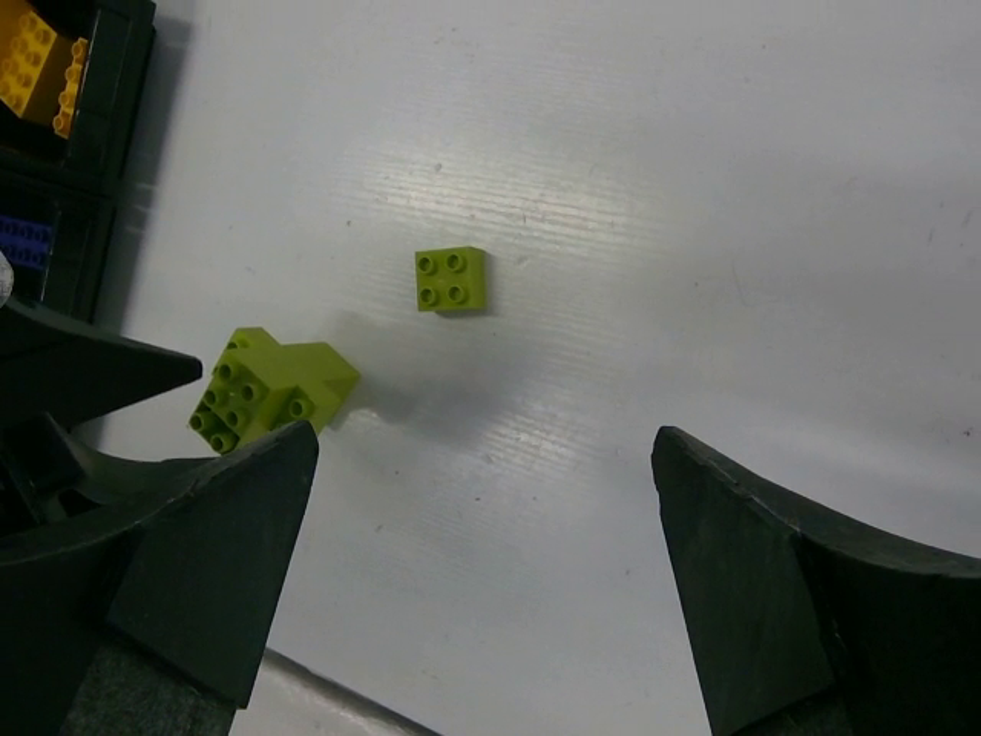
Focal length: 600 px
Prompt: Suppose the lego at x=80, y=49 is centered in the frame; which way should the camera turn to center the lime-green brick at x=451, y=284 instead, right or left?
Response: right

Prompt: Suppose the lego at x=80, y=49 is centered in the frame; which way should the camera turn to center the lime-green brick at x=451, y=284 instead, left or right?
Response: right

